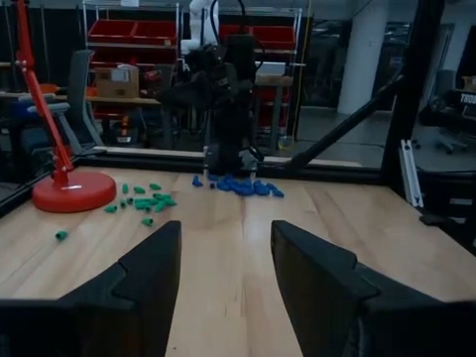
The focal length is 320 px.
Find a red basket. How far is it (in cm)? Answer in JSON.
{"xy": [114, 31], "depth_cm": 416.6}
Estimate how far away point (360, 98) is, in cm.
476.1
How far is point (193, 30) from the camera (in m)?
2.495
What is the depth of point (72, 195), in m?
0.555
